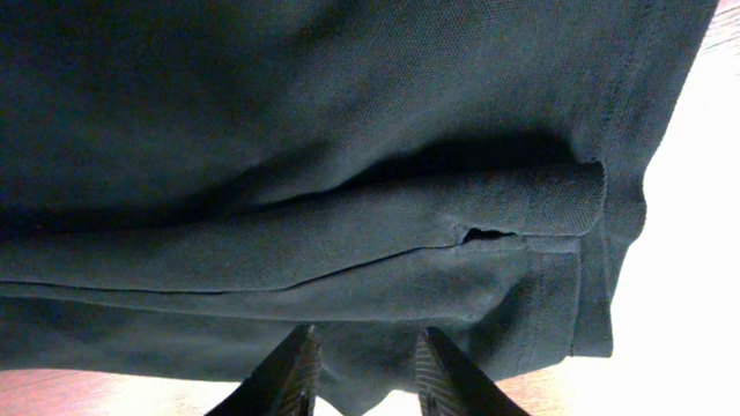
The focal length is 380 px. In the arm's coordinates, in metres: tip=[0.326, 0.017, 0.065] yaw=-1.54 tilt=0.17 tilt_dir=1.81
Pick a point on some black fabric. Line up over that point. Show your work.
Black fabric: pixel (350, 166)
Going straight down, the gripper lands at: (395, 213)
Error right in the picture ≈ -0.020 m
Error up in the picture ≈ 0.018 m
Picture right, in the arm's axes = (cos(yaw), sin(yaw)) = (cos(-1.54), sin(-1.54)) = (0.031, -1.000)
Picture up, in the arm's axes = (-sin(yaw), cos(yaw)) = (1.000, 0.031)
Move = error right * picture right + error up * picture up = -0.020 * (0.031, -1.000) + 0.018 * (1.000, 0.031) = (0.017, 0.021) m
Goal = tip + move = (0.326, 0.017) + (0.017, 0.021) = (0.343, 0.038) m
Distance to move = sqrt(0.017^2 + 0.021^2) = 0.027 m
Lined up before the move (within 0.02 m)? 0.027 >= 0.02, so no
